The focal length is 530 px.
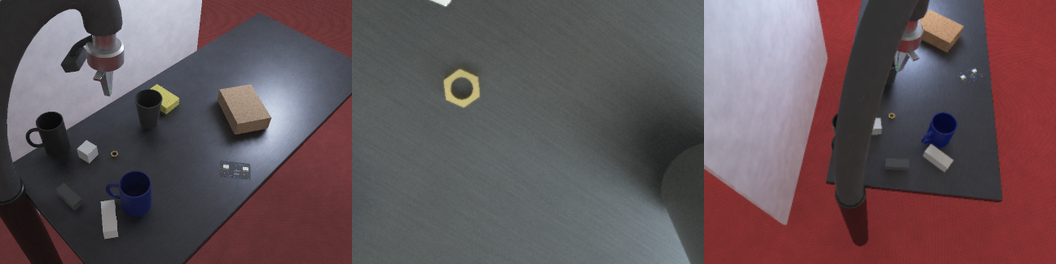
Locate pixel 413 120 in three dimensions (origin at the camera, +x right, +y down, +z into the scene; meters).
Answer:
(-0.068, -0.007, 0.313)

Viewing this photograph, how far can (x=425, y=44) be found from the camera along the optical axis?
30.1cm

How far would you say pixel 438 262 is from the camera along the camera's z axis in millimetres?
342

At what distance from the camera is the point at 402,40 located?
299 millimetres

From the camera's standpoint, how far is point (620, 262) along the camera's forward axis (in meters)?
0.352

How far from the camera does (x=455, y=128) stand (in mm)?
317

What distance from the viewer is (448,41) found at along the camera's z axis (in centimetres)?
30.1

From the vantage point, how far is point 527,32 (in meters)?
0.304

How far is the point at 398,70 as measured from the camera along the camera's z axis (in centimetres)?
30.4

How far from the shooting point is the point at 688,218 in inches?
10.92
